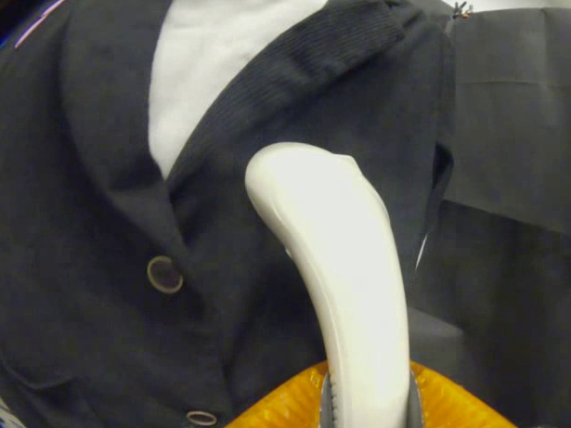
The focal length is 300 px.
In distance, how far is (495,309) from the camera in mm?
515

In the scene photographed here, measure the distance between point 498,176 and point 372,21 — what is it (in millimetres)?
528

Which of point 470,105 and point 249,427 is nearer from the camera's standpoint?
point 249,427

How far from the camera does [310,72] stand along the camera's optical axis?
145mm

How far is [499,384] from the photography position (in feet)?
1.500

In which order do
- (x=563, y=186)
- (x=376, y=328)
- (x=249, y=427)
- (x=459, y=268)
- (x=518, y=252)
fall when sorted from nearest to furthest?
(x=249, y=427), (x=376, y=328), (x=563, y=186), (x=518, y=252), (x=459, y=268)

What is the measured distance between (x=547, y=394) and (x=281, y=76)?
761 mm

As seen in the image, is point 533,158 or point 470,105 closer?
point 533,158

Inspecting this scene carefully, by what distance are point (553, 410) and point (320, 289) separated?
70.7 centimetres

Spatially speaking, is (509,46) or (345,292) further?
(509,46)

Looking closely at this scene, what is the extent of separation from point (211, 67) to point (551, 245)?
24.39 inches

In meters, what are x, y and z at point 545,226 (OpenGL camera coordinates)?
(0.467, -0.012, -0.395)

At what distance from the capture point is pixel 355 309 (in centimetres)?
10.7

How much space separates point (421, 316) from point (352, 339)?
0.768 m

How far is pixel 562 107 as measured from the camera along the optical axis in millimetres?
355

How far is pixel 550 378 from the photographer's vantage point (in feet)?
1.096

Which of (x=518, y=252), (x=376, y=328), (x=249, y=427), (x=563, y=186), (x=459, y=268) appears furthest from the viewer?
(x=459, y=268)

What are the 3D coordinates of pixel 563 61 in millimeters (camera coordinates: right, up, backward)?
(526, 415, -336)

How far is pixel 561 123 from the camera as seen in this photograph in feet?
1.184

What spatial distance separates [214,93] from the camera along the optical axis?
0.147 meters

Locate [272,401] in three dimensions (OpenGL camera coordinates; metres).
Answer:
(-0.011, -0.080, -0.093)

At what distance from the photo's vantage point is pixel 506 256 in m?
0.504

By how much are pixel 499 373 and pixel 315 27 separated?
79.6cm
